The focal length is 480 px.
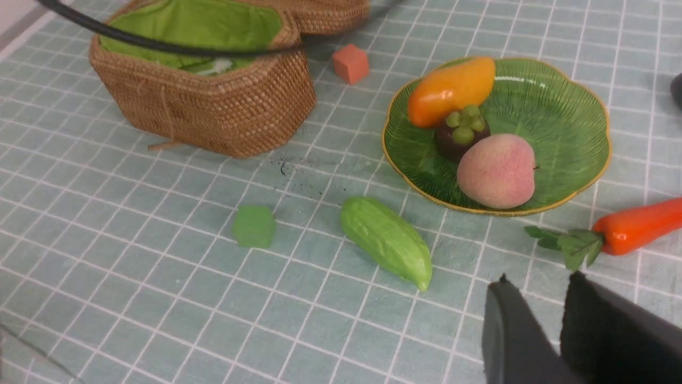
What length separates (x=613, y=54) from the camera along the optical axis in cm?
65.0

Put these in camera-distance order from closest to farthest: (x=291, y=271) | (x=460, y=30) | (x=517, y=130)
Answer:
(x=291, y=271)
(x=517, y=130)
(x=460, y=30)

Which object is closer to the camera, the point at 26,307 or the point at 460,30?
the point at 26,307

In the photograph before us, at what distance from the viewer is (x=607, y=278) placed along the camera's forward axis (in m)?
0.466

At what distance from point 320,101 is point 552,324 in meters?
0.410

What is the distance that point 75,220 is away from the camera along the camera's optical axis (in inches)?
23.80

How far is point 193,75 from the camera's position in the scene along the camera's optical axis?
537mm

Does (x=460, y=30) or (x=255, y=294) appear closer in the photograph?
(x=255, y=294)

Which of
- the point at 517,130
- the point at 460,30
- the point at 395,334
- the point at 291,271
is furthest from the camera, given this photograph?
the point at 460,30

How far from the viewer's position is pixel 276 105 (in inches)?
22.72

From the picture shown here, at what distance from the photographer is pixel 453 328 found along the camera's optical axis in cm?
45.9

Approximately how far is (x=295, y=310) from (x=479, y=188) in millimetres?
223

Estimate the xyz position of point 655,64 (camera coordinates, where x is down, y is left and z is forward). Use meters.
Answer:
(-0.177, -0.393, 0.629)

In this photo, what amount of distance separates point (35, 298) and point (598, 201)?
62.7cm

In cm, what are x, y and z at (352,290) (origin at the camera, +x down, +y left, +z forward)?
(9.3, -0.1, 49.6)

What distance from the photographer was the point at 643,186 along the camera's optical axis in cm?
52.2

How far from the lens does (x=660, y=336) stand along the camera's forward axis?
0.086 m

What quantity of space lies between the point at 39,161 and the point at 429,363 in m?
0.597

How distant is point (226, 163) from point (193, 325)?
21.7 cm

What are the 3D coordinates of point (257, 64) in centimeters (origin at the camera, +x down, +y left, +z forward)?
(-14.9, 10.3, 52.9)

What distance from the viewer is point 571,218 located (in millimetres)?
511

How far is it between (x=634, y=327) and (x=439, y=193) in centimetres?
45.9
